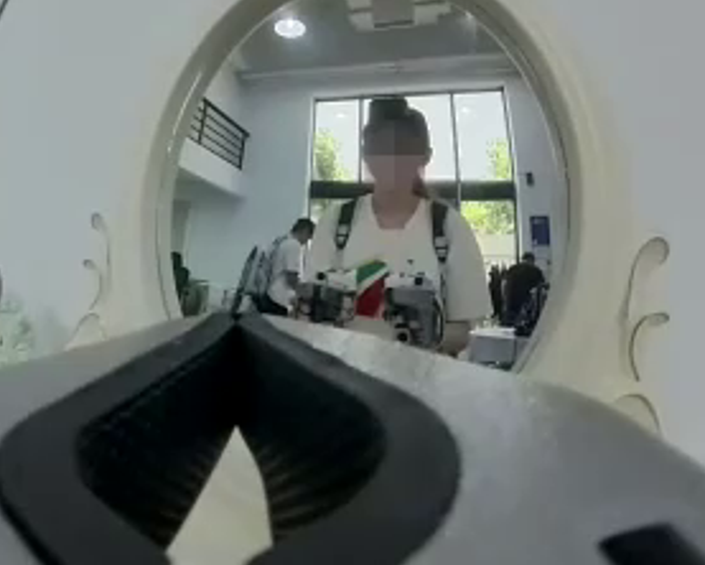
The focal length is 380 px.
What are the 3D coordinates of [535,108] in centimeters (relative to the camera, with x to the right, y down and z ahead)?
(20.1, -16.4, 37.6)

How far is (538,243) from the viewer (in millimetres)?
375

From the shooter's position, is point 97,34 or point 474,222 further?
point 97,34

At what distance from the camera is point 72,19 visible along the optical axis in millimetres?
479

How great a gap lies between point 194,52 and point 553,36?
0.426 m

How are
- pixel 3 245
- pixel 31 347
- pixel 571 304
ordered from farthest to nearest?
pixel 3 245 > pixel 31 347 > pixel 571 304

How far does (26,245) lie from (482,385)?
0.660 m

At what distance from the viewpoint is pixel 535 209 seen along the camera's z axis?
378mm

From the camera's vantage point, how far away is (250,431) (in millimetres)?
117

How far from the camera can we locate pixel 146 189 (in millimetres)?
413

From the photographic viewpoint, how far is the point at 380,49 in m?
0.408

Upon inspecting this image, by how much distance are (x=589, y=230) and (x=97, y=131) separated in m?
0.620

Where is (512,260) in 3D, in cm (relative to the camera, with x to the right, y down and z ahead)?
(15.2, -1.4, 38.1)

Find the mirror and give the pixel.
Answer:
[398,171]

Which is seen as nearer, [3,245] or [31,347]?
[31,347]

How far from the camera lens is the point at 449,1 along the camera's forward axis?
1.275ft

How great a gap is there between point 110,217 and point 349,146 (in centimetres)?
30.8

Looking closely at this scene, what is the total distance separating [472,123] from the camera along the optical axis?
0.391 m
